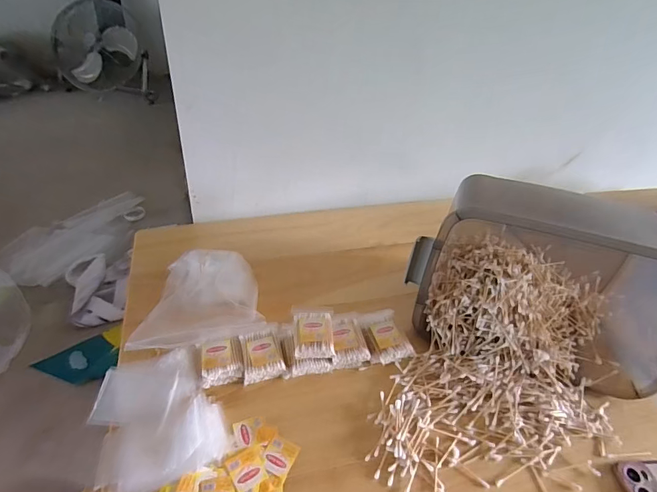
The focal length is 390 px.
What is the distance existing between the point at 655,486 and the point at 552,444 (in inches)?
4.78

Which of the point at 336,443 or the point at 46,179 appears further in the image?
the point at 46,179

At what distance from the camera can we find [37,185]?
1.754 meters

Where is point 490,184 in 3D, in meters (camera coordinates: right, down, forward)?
(0.275, -0.105, 0.668)

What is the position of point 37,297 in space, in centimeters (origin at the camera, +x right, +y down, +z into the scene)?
(-91.6, 16.1, 123.6)

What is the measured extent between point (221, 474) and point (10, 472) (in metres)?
0.744

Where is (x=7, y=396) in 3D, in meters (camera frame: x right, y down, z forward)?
(-0.843, 0.395, 1.031)

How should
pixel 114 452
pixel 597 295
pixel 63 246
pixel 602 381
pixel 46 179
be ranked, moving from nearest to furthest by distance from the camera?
pixel 114 452 < pixel 602 381 < pixel 597 295 < pixel 63 246 < pixel 46 179

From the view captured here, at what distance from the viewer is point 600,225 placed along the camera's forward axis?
0.582 m

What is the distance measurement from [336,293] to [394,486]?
1.100ft

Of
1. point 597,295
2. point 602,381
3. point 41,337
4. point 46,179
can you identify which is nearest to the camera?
point 602,381

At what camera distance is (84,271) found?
51.84 inches

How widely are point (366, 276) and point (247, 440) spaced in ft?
1.227

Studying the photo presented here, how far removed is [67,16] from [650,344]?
295.4cm

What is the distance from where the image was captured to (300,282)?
75.6 centimetres

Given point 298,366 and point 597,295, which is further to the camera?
point 597,295

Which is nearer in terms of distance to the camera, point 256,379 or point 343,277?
point 256,379

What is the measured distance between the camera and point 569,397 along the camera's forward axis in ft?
1.878

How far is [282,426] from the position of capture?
0.532 m

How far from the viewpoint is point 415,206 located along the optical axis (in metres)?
0.893

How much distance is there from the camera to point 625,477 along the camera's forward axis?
511mm

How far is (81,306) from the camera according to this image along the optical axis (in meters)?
1.247

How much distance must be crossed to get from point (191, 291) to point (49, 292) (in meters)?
0.958
